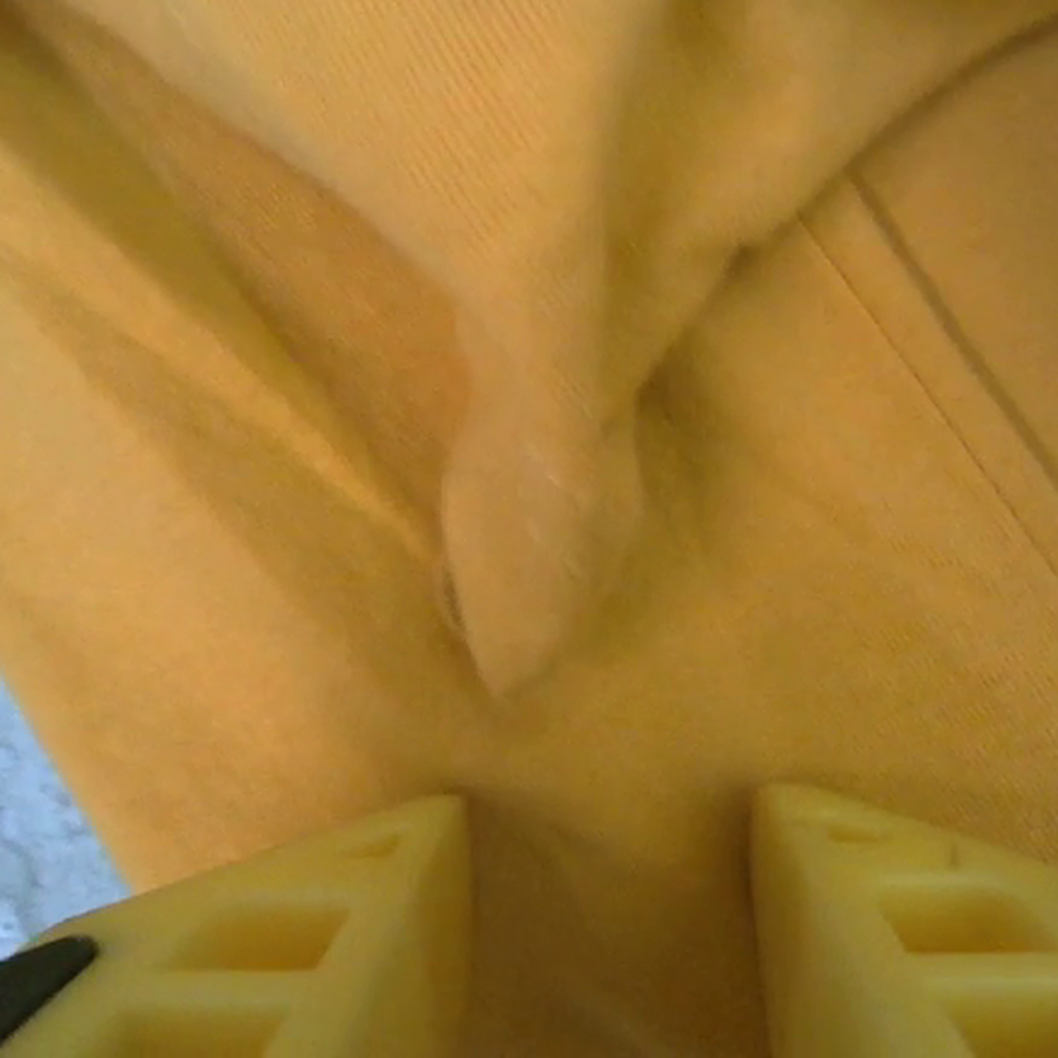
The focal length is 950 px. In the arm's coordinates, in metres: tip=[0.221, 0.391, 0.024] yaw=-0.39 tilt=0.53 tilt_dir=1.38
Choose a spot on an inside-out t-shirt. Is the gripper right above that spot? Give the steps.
Inside-out t-shirt: pixel (264, 455)
Going straight down, the gripper lands at: (615, 829)
Gap right in the picture ≈ -0.035 m
Gap up in the picture ≈ 0.038 m
Picture right, in the arm's axes = (cos(yaw), sin(yaw)) = (cos(-0.39), sin(-0.39)) = (0.925, -0.380)
Picture up, in the arm's axes = (-sin(yaw), cos(yaw)) = (0.380, 0.925)
Move = gap right × picture right + gap up × picture up = -0.035 × (0.925, -0.380) + 0.038 × (0.380, 0.925) = (-0.018, 0.048) m
Target = tip + move = (0.221, 0.391) + (-0.018, 0.048) = (0.203, 0.439) m
Distance to move = √((-0.018)² + 0.048²) = 0.051 m
Lined up (within 0.02 m)? 0.051 ≥ 0.02, so no
